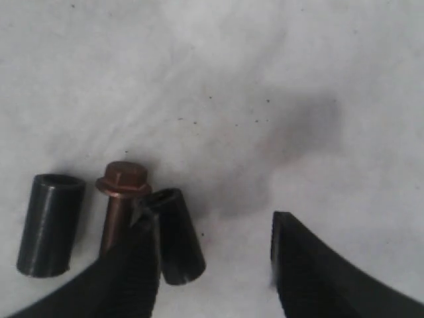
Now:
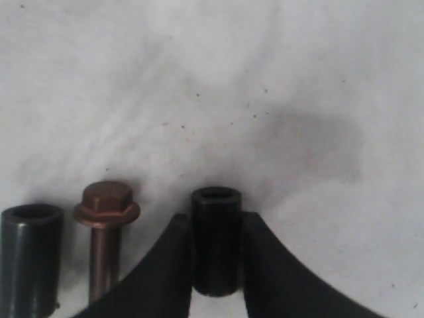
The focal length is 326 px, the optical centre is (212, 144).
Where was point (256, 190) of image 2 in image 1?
[252, 186]
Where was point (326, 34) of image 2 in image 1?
[324, 58]
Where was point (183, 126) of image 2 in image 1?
[195, 123]
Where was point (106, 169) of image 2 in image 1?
[126, 151]
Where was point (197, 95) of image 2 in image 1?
[210, 97]
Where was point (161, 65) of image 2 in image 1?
[182, 69]
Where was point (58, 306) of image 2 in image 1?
[68, 269]
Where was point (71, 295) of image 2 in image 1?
[79, 260]
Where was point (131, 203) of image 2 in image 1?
[145, 182]
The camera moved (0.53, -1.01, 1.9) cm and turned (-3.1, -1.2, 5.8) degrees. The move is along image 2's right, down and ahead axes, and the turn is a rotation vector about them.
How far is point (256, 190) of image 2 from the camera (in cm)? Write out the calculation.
In image 1: (252, 186)
Lens distortion: small
With the camera's turn undone = (252, 186) rotated by (3.1, 1.2, -5.8) degrees = (262, 164)
Disparity in y = 164 − 190 = -26 px
Pixels from centre = 164 − 144 = 20 px
Depth = (focal length × move down − pixels from centre × move ahead) / disparity = (326 × (-1.01) − 20 × 1.9) / (-26) = (-329.26 − 38) / (-26) = -367.26 / (-26) = 14.1 cm
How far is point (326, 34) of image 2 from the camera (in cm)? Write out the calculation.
In image 1: (324, 58)
Lens distortion: small
With the camera's turn undone = (324, 58) rotated by (3.1, 1.2, -5.8) degrees = (323, 27)
Disparity in y = 27 − 34 = -7 px, too small to triangulate
Depth by eye ≈ 14.0 cm
